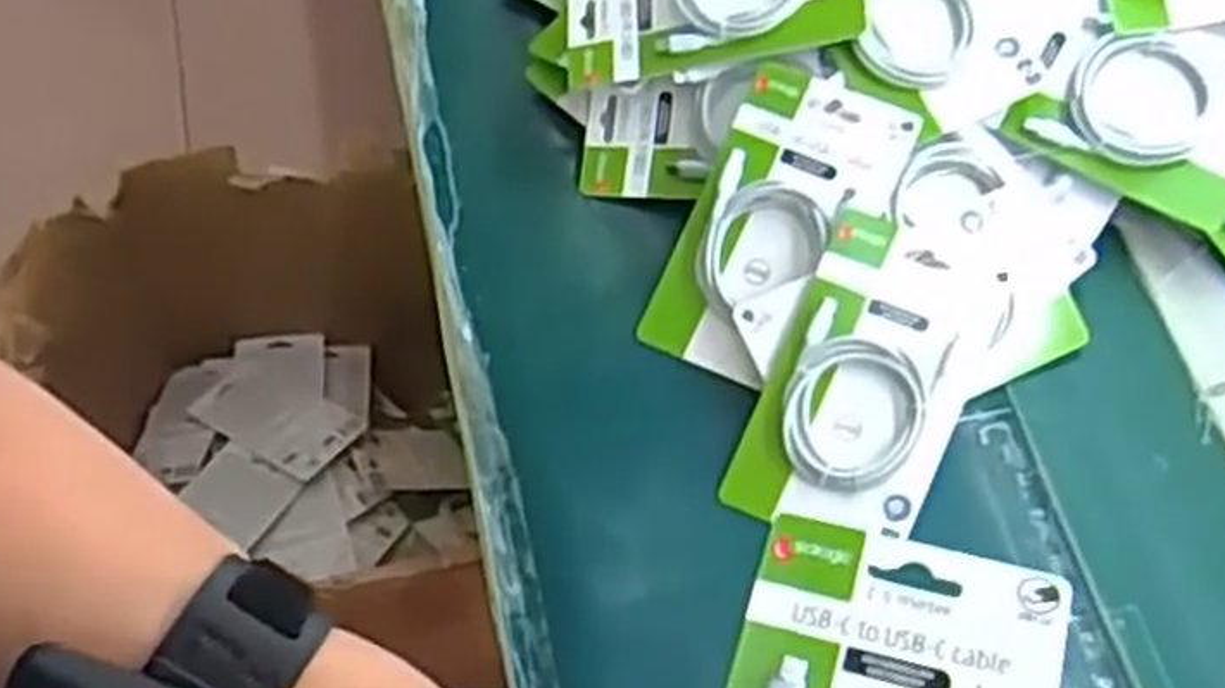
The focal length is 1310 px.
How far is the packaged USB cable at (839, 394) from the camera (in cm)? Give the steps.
Opposite edges: (887, 220), (760, 521)
Physical span ≈ 17.8 cm
Span in the image = √((887 - 760)² + (521 - 220)²) = 327 px
Depth = focal length × physical span / span in the image = 1310 × 17.8 / 327 = 71.3 cm
